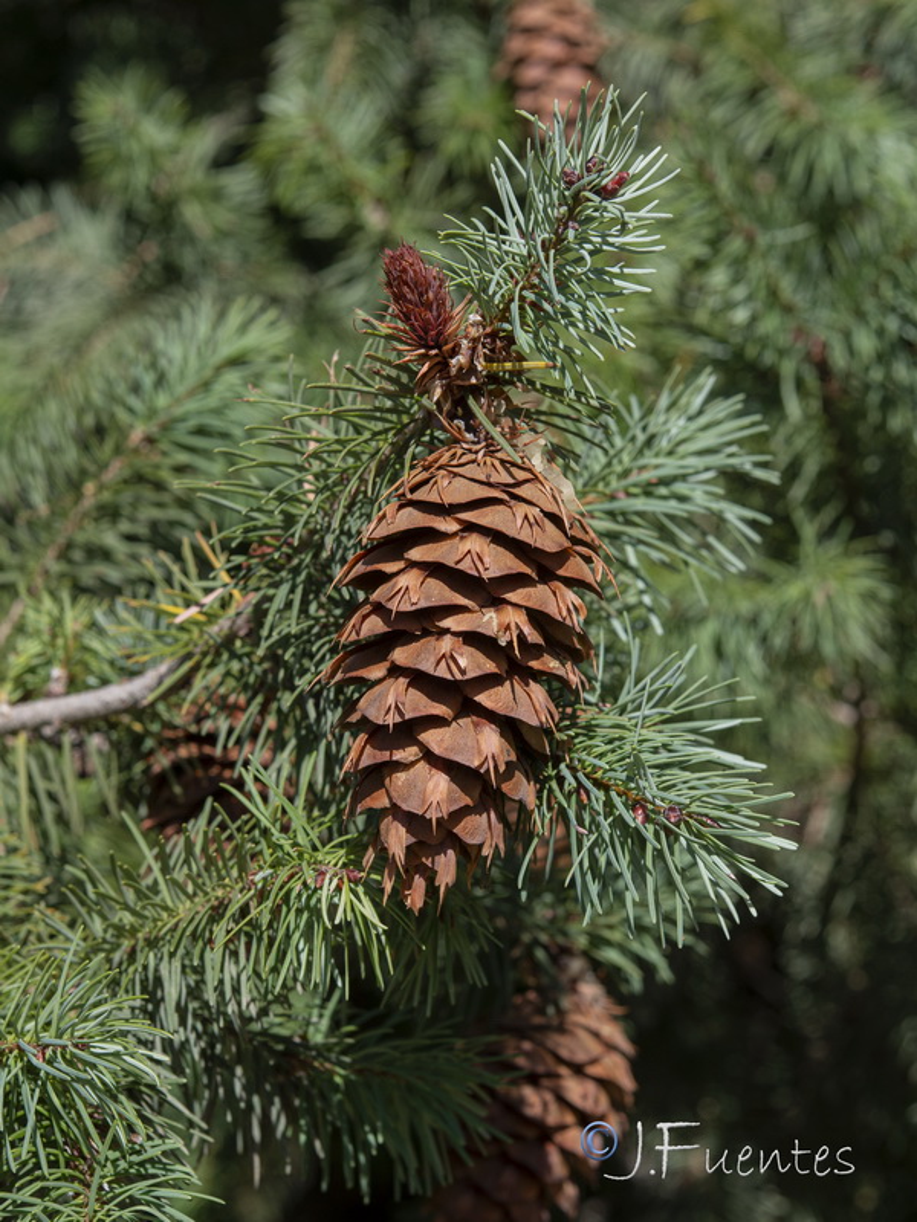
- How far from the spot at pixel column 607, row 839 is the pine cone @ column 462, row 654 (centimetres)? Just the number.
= 3.8
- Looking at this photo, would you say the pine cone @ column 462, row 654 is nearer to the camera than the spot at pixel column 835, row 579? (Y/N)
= Y.
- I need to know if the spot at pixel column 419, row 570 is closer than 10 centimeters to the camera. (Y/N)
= N.
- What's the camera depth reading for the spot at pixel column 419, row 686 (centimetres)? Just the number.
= 27.2
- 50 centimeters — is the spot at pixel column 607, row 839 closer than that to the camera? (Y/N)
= Y.
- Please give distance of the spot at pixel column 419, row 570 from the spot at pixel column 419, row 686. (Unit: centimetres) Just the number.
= 1.8
